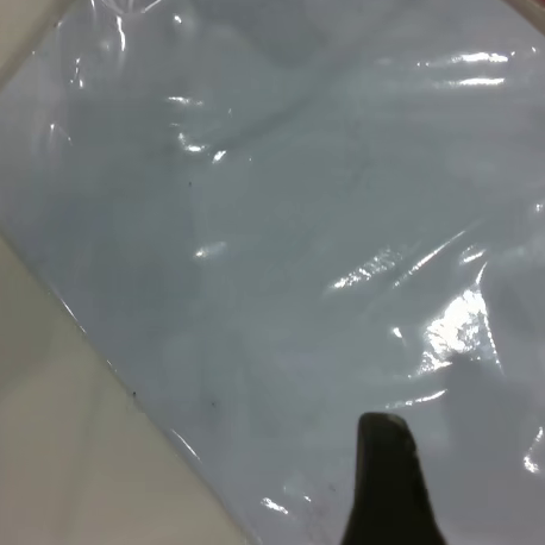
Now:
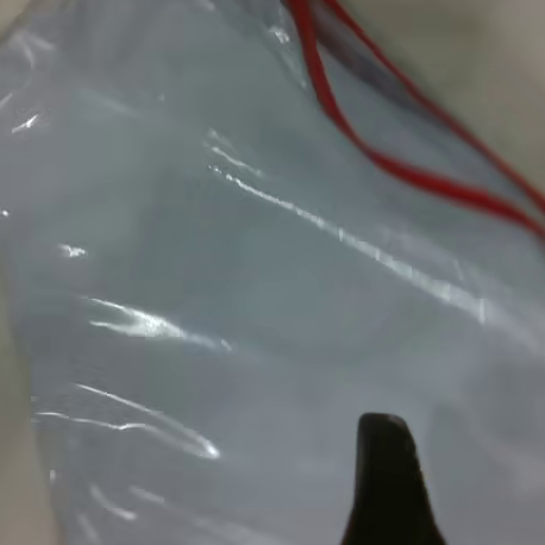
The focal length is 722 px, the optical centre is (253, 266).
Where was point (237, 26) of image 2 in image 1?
out of view
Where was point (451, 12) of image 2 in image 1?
out of view
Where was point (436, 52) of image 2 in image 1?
out of view
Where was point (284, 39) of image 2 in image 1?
out of view
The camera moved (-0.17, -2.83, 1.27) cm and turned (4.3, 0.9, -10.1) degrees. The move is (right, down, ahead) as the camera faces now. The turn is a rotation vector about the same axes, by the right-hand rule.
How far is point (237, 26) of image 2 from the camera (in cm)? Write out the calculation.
In image 1: out of view, so can't triangulate
Depth ≈ 32.0 cm
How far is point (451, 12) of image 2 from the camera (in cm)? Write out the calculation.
In image 1: out of view, so can't triangulate
Depth ≈ 29.5 cm
